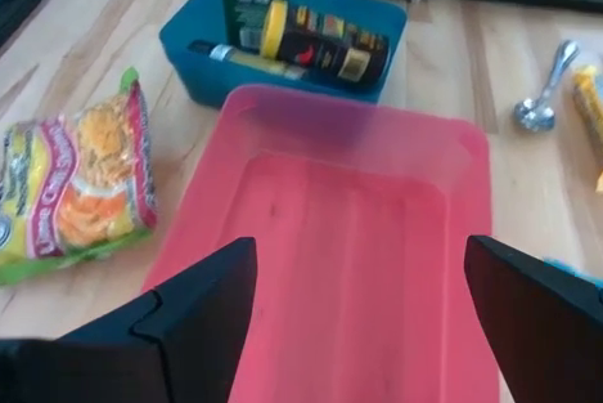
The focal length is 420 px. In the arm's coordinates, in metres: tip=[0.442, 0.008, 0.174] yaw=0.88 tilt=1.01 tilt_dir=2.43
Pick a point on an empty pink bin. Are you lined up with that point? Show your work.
Empty pink bin: at (354, 216)
Spot straight below the gripper: (338, 396)
Gap right in the picture ≈ 0.013 m
Gap up in the picture ≈ 0.127 m
Picture right, in the arm's axes = (cos(yaw), sin(yaw)) = (cos(0.88), sin(0.88)) = (0.637, 0.771)
Picture up, in the arm's axes = (-sin(yaw), cos(yaw)) = (-0.771, 0.637)
Move = gap right · picture right + gap up · picture up = 0.013 · (0.637, 0.771) + 0.127 · (-0.771, 0.637) = (-0.090, 0.091) m
New position = tip + move = (0.442, 0.008) + (-0.090, 0.091) = (0.352, 0.099) m
Length of the move = √((-0.090)² + 0.091²) = 0.128 m
Lined up (within 0.02 m)? 0.128 ≥ 0.02, so no
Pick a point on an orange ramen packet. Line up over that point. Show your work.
Orange ramen packet: at (72, 186)
Spot straight below the gripper: (338, 396)
Gap right in the picture ≈ -0.177 m
Gap up in the picture ≈ 0.112 m
Picture right, in the arm's axes = (cos(yaw), sin(yaw)) = (cos(0.88), sin(0.88)) = (0.637, 0.771)
Picture up, in the arm's axes = (-sin(yaw), cos(yaw)) = (-0.771, 0.637)
Move = gap right · picture right + gap up · picture up = -0.177 · (0.637, 0.771) + 0.112 · (-0.771, 0.637) = (-0.199, -0.065) m
New position = tip + move = (0.442, 0.008) + (-0.199, -0.065) = (0.243, -0.057) m
Length of the move = √((-0.199)² + (-0.065)²) = 0.209 m
Already lined up (within 0.02 m)? 0.209 ≥ 0.02, so no
